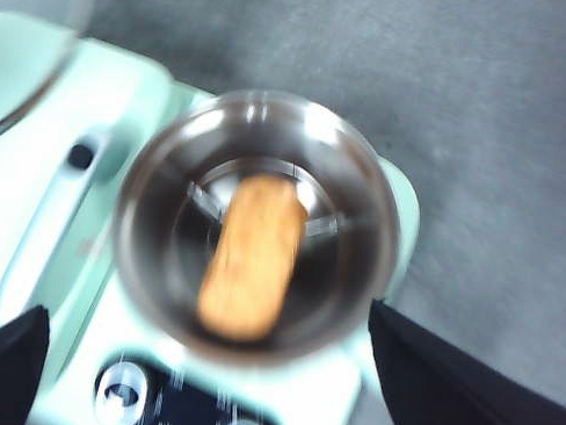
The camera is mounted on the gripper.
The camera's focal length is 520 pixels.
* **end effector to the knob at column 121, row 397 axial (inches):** 6
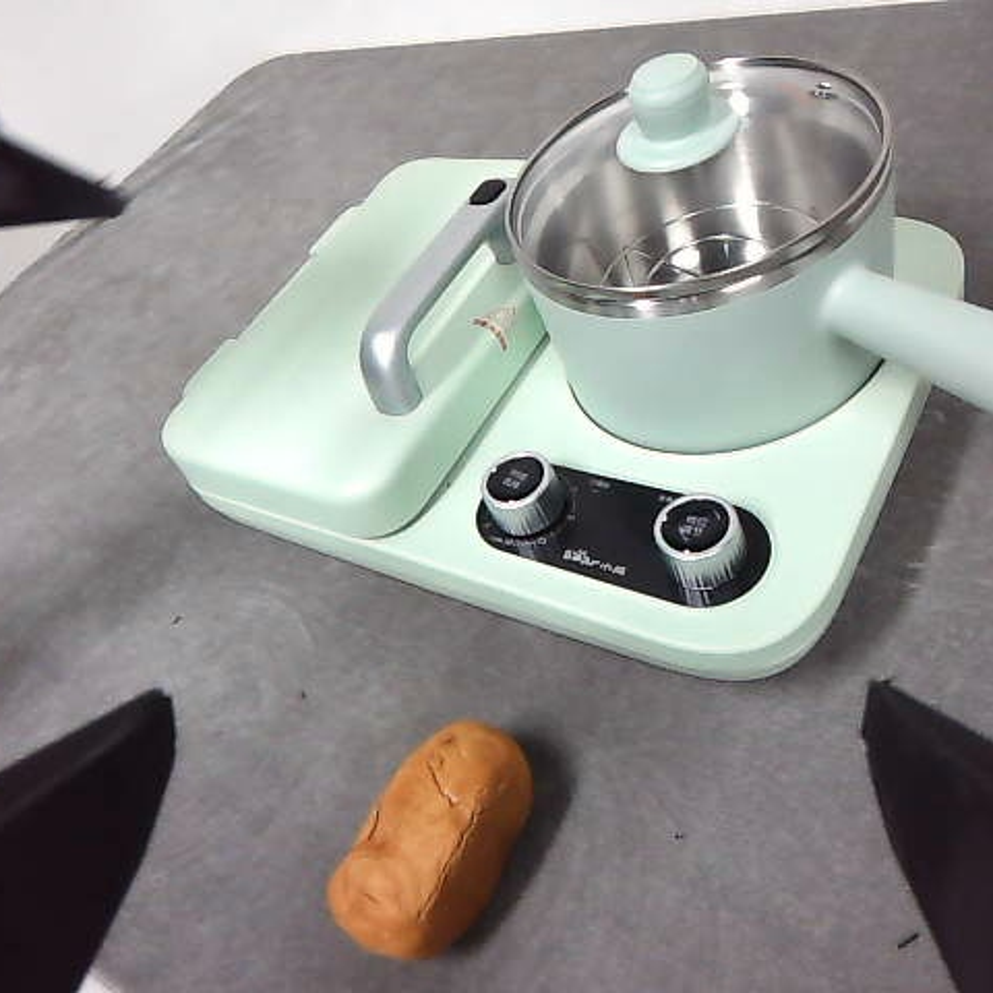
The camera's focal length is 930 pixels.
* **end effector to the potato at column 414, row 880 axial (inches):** 6
